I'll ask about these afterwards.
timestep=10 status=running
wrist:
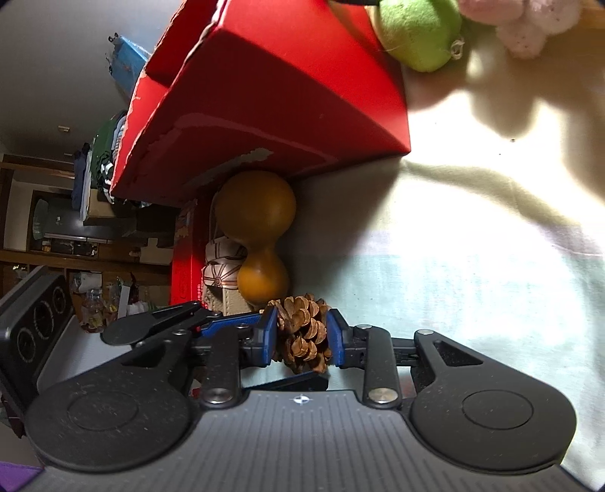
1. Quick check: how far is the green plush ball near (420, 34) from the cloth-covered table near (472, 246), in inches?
About 4.5 in
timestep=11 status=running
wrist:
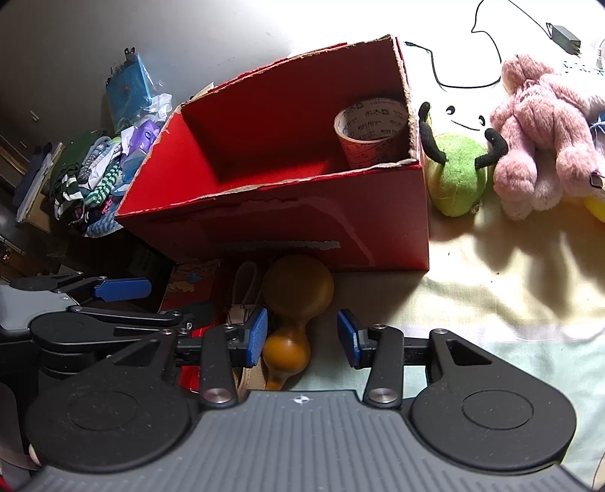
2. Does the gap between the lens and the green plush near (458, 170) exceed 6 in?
Yep
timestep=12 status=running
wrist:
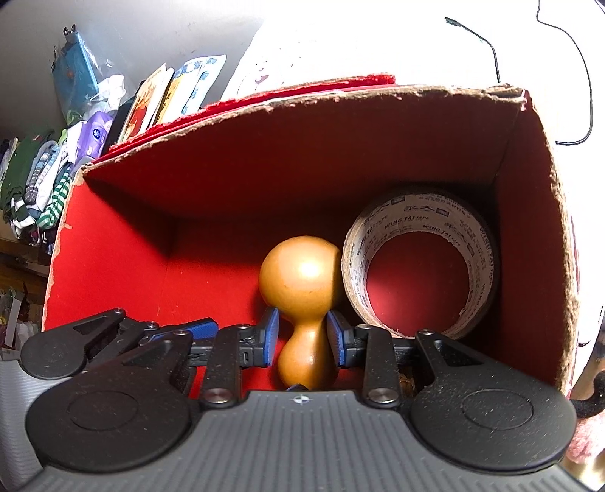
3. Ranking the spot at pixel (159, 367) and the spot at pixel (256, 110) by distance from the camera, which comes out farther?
The spot at pixel (256, 110)
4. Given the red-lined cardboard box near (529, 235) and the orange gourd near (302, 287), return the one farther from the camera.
The orange gourd
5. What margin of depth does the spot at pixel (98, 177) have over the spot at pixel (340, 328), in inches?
About 2.8 in
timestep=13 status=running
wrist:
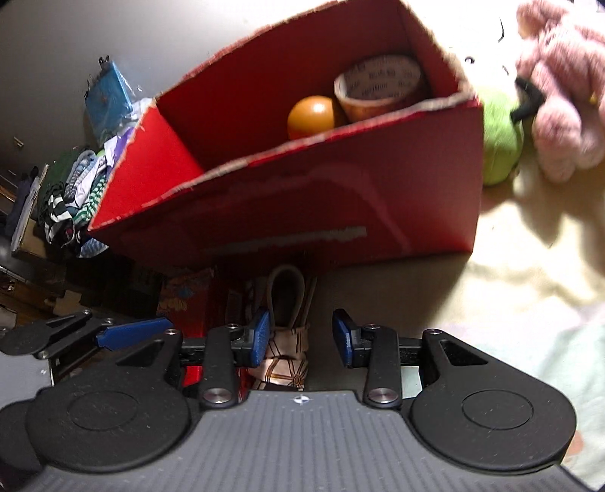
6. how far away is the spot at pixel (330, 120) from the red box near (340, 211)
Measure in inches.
About 5.0 in
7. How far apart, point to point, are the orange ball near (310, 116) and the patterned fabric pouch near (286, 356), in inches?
About 7.7 in
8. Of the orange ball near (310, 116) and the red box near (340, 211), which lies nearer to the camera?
The red box
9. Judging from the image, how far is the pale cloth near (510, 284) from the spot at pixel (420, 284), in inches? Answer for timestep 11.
About 3.2 in
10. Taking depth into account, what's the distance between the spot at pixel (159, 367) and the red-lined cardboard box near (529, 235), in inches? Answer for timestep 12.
About 4.8 in
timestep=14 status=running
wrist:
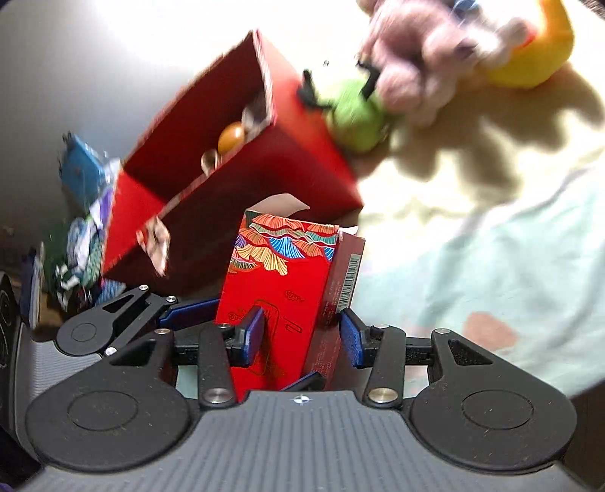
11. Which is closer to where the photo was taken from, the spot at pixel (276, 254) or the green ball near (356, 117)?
The spot at pixel (276, 254)
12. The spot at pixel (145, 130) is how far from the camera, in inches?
About 29.8 in
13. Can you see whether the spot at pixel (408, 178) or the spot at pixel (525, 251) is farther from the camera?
The spot at pixel (408, 178)
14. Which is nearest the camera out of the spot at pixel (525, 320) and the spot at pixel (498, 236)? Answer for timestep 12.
The spot at pixel (525, 320)
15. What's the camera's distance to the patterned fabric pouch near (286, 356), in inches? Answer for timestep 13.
About 6.9 in
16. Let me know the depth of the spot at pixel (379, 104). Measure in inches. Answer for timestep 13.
About 7.5 in
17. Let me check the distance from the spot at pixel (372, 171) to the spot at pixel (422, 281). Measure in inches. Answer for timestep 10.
About 3.0 in
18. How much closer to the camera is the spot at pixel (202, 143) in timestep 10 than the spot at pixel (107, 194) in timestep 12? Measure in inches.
2.0 in
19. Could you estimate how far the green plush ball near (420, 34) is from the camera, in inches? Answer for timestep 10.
About 4.3 in
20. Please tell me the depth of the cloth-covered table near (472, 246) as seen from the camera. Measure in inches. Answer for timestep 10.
About 4.9 in
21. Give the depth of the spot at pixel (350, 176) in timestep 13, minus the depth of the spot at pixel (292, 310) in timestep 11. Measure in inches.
-3.8 in
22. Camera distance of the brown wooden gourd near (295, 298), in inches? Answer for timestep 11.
About 8.4 in
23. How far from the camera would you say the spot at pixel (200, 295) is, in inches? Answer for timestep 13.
About 8.3 in
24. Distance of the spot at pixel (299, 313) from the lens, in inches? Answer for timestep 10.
About 5.7 in
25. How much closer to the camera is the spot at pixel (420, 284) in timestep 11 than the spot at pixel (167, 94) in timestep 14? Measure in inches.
17.5 in
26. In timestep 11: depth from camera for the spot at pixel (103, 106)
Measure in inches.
About 33.1 in
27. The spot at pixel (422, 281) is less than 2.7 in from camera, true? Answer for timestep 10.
Nope
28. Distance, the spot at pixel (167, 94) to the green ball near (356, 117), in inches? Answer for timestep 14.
About 27.5 in
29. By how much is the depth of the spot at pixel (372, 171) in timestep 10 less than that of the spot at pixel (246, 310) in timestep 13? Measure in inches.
2.4 in
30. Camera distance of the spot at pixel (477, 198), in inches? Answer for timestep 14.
About 7.5 in
